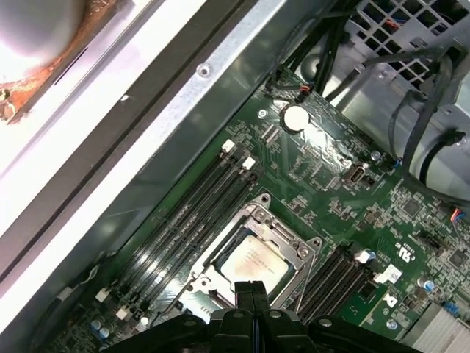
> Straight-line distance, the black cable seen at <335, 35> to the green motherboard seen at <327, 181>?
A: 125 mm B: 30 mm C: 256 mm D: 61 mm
A
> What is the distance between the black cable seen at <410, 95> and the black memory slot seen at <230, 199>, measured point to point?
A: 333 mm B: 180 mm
B
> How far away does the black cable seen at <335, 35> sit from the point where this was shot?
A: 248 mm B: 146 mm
A
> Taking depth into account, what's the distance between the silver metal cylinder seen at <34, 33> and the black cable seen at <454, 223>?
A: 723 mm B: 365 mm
B
